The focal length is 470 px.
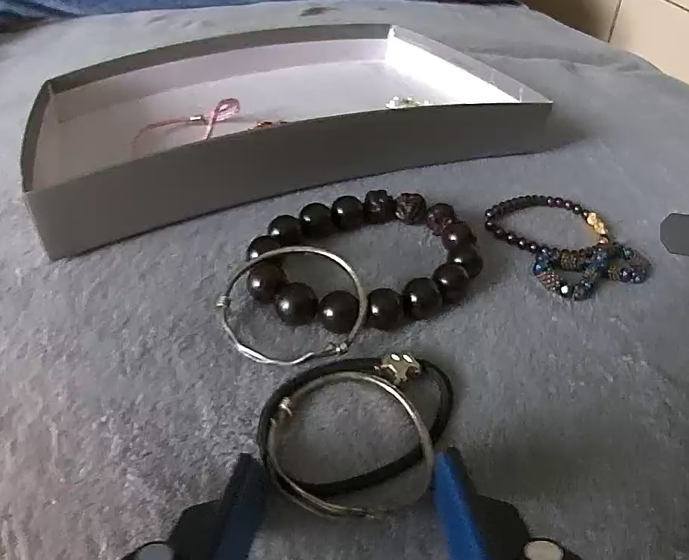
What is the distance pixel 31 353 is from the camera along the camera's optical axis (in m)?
0.138

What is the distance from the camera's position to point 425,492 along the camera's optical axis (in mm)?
113

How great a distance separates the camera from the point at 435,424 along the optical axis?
0.425 feet

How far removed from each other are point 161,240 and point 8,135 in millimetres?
224

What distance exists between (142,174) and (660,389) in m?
0.214

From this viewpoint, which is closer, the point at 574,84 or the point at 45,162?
the point at 45,162

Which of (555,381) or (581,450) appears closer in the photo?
(581,450)

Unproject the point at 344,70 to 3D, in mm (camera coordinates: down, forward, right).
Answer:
(-173, 358, 0)

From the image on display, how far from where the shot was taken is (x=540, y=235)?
0.691 feet

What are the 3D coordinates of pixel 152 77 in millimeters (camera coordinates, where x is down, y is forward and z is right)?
(-155, 305, -141)

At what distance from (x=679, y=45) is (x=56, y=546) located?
64.94 inches

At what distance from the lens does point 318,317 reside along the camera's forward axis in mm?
155

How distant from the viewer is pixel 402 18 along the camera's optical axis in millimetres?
609

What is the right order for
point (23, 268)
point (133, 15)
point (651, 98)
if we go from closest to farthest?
point (23, 268), point (651, 98), point (133, 15)

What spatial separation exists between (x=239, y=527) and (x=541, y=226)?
7.63 inches

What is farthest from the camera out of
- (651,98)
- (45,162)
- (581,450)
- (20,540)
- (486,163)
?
(651,98)

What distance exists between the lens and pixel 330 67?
361 mm

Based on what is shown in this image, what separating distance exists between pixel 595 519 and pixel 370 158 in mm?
181

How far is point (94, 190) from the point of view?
16.1 cm

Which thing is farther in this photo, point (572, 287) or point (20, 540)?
point (572, 287)

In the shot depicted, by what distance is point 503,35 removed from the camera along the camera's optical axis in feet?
2.030

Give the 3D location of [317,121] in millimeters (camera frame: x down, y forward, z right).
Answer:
(-68, 192, -12)

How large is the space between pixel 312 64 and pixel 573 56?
0.470 metres
